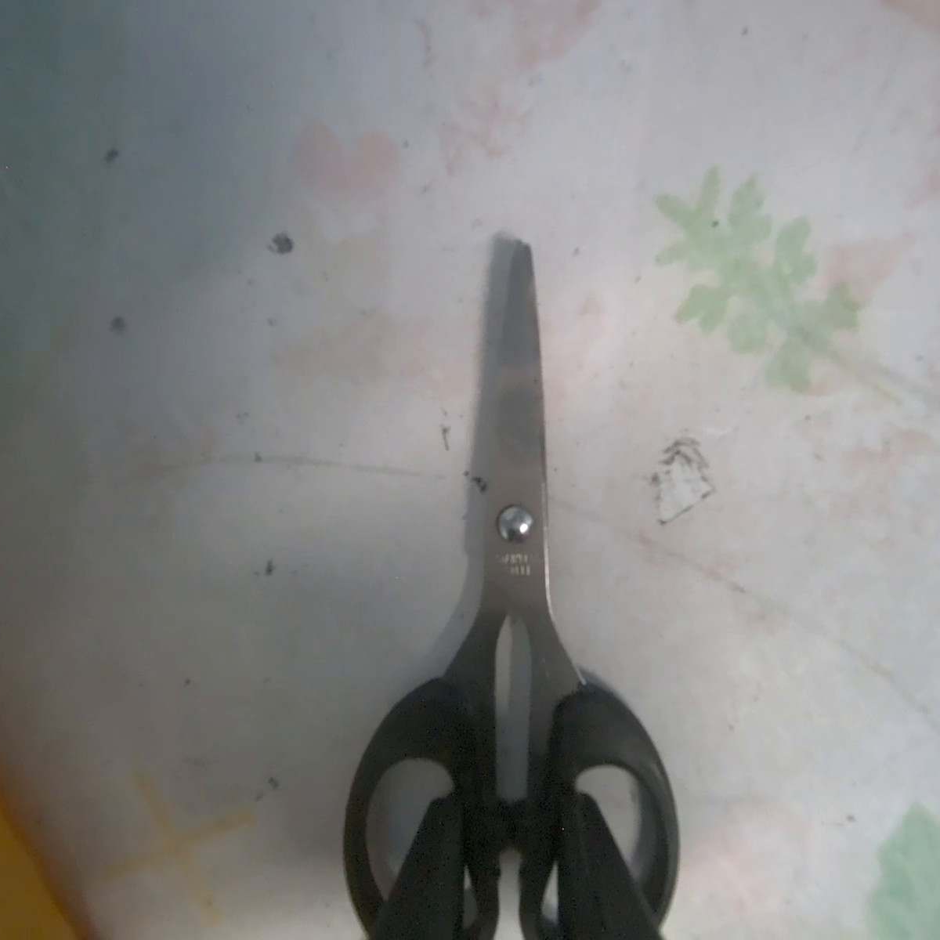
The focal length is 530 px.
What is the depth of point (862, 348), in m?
0.082
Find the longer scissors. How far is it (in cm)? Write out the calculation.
Location: (586, 732)
Opposite edges: (511, 248), (511, 847)
Span in pixels = 847 − 248 = 599 px
Actual span ≈ 9.4 cm
Distance from the camera = focal length × actual span ÷ span in pixels = 530 × 9.4 ÷ 599 = 8.3 cm
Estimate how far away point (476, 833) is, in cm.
8.9
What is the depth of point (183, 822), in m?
0.098
